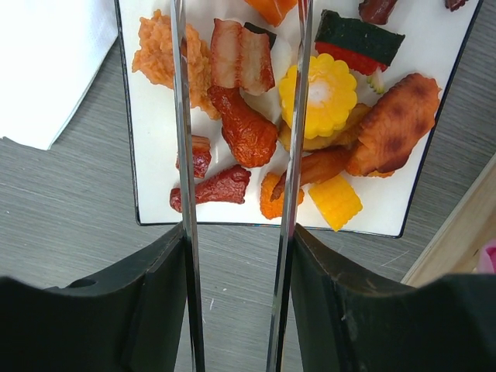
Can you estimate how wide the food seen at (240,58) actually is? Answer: I'd say 3.1 centimetres.
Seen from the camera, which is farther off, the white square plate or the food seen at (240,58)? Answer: The white square plate is the more distant one.
